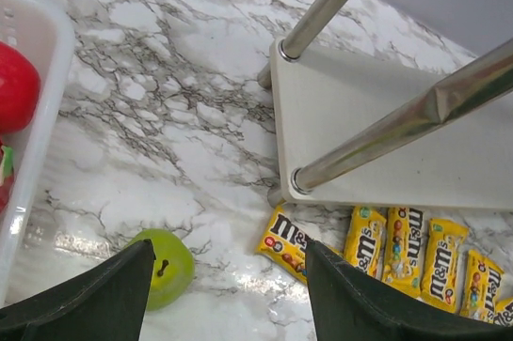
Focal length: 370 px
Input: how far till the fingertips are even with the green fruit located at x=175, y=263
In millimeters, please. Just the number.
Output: 78
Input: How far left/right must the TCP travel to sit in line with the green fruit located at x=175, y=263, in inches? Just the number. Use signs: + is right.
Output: -2.0
